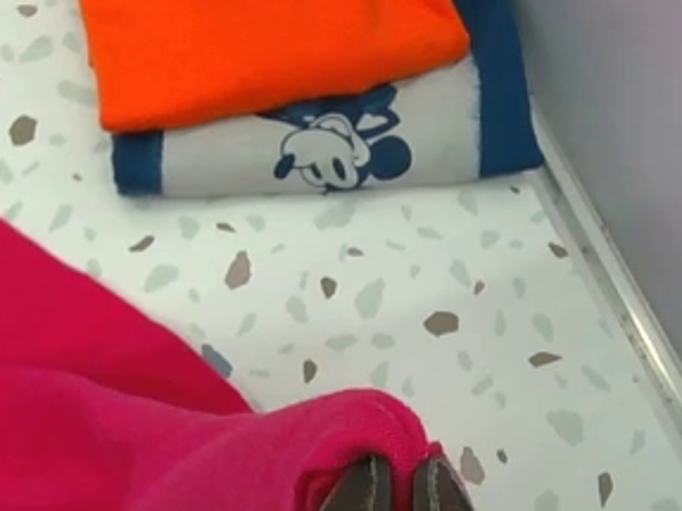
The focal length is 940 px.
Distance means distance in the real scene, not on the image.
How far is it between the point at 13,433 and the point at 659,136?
0.363m

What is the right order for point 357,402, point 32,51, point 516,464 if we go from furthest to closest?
point 32,51 > point 516,464 > point 357,402

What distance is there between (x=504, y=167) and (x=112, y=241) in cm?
21.9

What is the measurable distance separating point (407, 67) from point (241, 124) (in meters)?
0.095

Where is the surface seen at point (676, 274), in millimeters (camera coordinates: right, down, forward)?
(193, 11, 529)

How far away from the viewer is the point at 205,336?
49.7 cm

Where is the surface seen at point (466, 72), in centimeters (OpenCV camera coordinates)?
(7.1, -10.1, 53.2)

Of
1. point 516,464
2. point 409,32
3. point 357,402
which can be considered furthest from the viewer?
point 409,32

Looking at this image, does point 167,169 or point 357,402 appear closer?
point 357,402

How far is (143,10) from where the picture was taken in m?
0.512

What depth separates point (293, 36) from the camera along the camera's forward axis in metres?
0.503

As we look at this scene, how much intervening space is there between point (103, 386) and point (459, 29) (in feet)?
0.882

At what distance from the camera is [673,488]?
0.477m

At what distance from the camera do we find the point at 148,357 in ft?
1.567

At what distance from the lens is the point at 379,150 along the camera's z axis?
1.701 ft

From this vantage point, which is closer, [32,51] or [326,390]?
[326,390]

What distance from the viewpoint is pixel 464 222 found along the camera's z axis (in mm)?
534

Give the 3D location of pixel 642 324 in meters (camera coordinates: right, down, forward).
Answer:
(0.176, 0.040, 0.535)

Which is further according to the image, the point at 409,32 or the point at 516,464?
the point at 409,32

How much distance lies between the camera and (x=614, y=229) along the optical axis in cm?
57.5

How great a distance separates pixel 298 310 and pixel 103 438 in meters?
0.129

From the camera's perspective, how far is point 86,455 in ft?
1.407

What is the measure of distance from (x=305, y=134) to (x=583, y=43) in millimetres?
173
